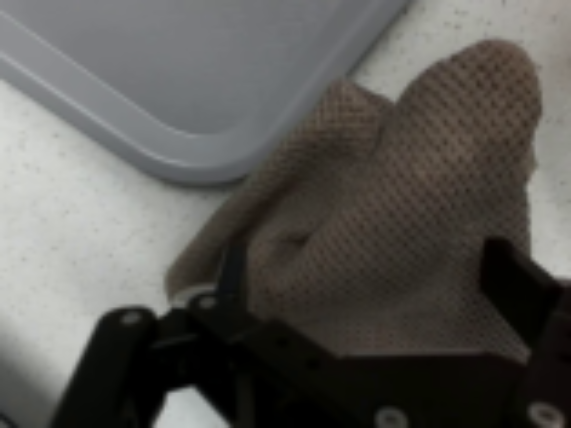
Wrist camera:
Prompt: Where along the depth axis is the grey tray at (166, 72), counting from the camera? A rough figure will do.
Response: It's roughly 20 centimetres from the lens.

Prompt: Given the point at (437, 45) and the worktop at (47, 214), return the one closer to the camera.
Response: Should be the point at (437, 45).

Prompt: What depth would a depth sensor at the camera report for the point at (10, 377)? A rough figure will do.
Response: Around 32 centimetres.

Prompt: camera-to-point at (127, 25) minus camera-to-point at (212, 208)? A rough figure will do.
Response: Around -5 centimetres, I think.

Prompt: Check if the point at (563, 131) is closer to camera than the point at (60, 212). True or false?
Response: true

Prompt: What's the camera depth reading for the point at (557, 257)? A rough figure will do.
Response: I'd say 24 centimetres.

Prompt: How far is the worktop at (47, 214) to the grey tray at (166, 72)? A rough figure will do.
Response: Best guess: 11 centimetres.

